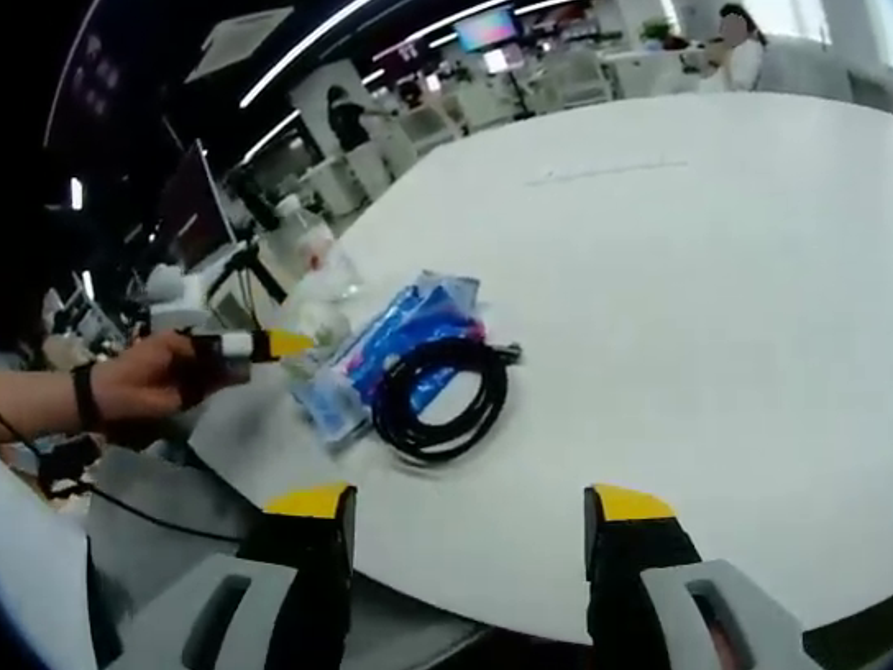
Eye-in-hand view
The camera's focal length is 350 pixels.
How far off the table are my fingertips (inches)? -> 3.6
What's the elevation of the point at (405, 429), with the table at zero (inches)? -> 0.6
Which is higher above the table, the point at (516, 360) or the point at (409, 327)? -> point at (409, 327)
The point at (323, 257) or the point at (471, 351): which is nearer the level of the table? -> point at (471, 351)
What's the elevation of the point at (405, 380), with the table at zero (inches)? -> 0.8
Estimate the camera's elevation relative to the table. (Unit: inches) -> 8.3
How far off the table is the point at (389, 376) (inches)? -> 1.3
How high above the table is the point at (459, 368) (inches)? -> 0.0
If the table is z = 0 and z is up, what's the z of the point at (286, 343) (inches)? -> 2.9
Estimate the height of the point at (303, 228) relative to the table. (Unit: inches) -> 5.1
